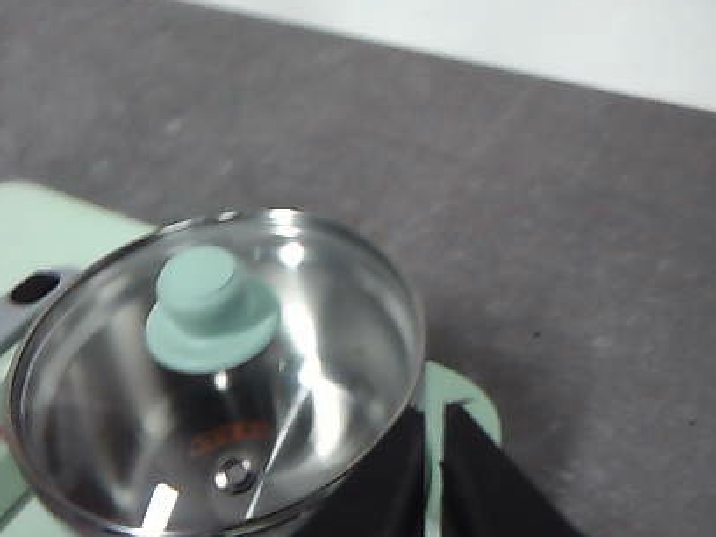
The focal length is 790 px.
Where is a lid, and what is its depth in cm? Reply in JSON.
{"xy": [214, 372], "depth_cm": 29.1}
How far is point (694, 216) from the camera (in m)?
0.573
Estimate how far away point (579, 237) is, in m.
0.562
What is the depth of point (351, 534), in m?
0.083
